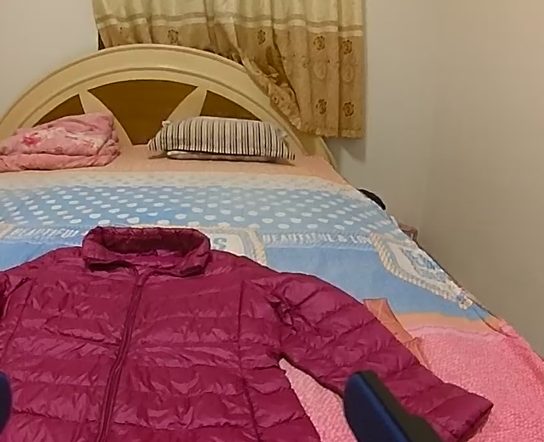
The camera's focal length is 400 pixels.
Query: Which lies at the greater depth: the surface at [363, 115] or the surface at [181, 431]?
Result: The surface at [363, 115].
Query: Which lies at the greater depth: the surface at [247, 411] or the surface at [139, 119]?
Result: The surface at [139, 119].
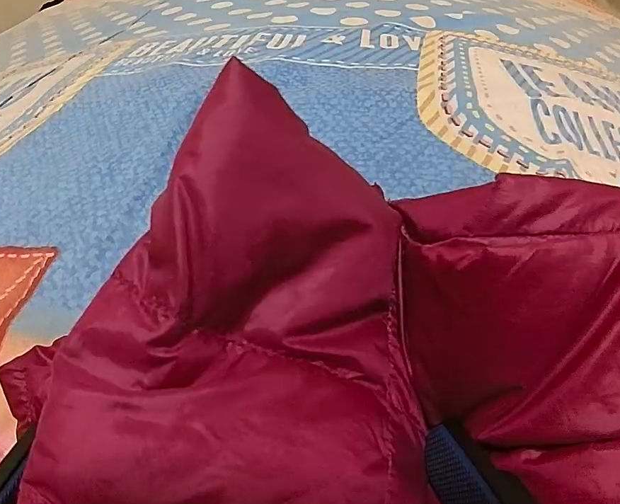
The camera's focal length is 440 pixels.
Query: Which lies at the greater depth: the surface at [525, 129] or the surface at [27, 334]?
Result: The surface at [525, 129].
Query: Which lies at the greater depth: the surface at [27, 176] or the surface at [363, 56]?
Result: The surface at [363, 56].
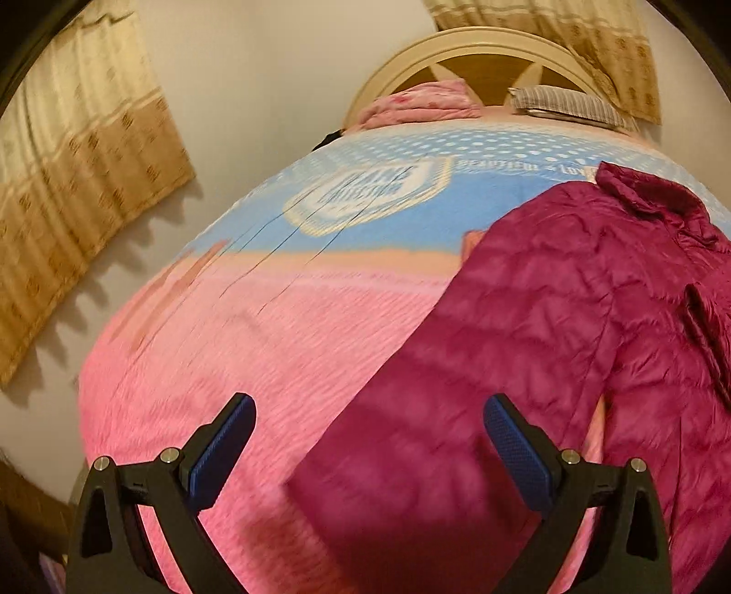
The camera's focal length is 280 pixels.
Query: Which lies at the greater depth: the surface at [373, 435] or the surface at [520, 134]?
Result: The surface at [520, 134].
Query: Which lies at the greater depth: the surface at [500, 232] or the surface at [252, 112]?
Result: The surface at [252, 112].
